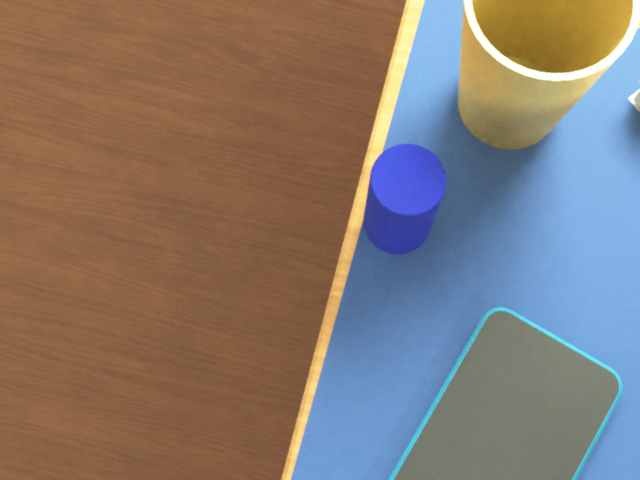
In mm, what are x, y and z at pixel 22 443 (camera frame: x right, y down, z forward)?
(-311, 213, 1281)

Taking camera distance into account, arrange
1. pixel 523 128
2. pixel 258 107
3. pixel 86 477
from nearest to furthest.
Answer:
pixel 523 128 → pixel 86 477 → pixel 258 107

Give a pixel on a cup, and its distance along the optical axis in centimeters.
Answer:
(540, 44), 60.7 centimeters

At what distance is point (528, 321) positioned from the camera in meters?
0.58

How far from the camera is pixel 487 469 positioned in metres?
0.56

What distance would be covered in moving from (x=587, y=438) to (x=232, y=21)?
938 millimetres

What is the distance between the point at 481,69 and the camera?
1.739ft

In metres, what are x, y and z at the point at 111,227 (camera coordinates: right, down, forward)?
(-0.229, -0.014, 1.345)

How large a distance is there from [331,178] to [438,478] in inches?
32.28

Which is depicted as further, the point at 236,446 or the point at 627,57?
the point at 236,446

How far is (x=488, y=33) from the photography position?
595 mm

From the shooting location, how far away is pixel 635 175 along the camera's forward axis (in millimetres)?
613

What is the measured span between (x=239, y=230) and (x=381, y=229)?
78.5cm

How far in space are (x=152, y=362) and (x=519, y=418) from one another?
0.78 meters

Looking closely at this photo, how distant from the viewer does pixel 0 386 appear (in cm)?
129.7

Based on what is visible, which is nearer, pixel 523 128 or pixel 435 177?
pixel 435 177

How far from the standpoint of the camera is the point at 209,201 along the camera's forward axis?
1354 mm

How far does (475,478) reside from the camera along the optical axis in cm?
56.4
